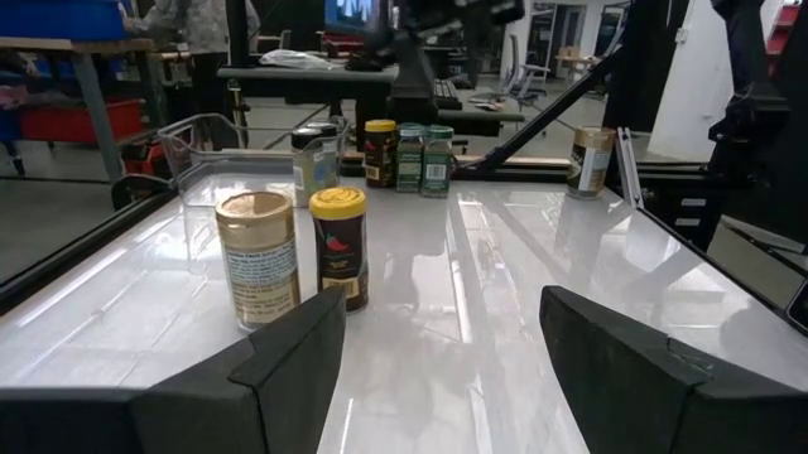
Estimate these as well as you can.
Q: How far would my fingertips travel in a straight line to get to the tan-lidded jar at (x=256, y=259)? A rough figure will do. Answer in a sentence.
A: From the end effector fingertips to the tan-lidded jar at (x=256, y=259) it is 0.24m.
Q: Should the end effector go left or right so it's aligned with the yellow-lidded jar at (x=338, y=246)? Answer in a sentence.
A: The lateral correction needed for the yellow-lidded jar at (x=338, y=246) is to the left.
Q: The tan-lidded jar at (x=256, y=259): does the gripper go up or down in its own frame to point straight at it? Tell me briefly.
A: Go down.
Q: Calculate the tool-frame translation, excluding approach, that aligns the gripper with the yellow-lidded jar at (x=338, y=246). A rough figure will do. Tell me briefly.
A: You'd move 0.07m left and 0.08m down.
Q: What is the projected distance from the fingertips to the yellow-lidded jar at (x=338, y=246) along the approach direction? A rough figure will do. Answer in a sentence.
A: Along the gripper's pointing direction, the yellow-lidded jar at (x=338, y=246) lies ahead of the fingertips by 0.23m.
